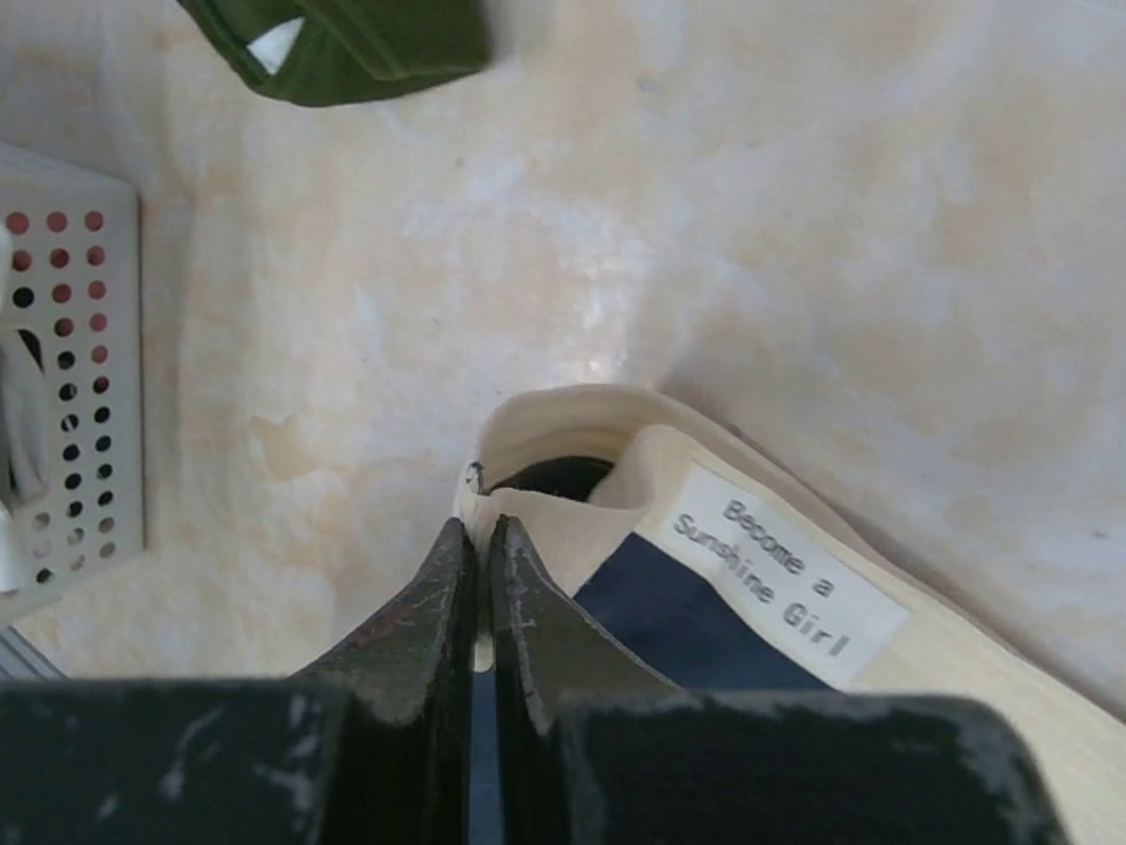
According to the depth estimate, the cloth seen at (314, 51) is 22.8 cm from the camera.
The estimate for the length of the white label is 6.3 cm.
